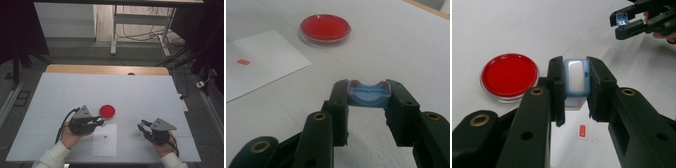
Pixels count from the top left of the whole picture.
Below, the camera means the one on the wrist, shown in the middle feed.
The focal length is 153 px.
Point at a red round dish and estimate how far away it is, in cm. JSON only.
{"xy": [325, 28], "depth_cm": 23.7}
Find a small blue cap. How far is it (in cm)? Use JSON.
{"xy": [367, 94], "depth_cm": 8.0}
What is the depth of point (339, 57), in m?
0.21
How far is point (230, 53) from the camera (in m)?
0.20
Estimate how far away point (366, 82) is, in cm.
18.8
